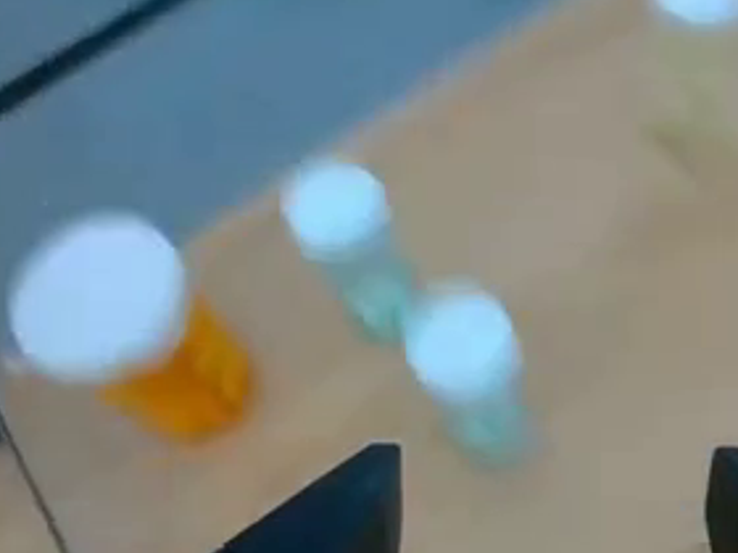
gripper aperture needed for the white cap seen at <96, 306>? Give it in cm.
4.7 centimetres

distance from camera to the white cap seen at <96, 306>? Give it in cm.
21.8 centimetres

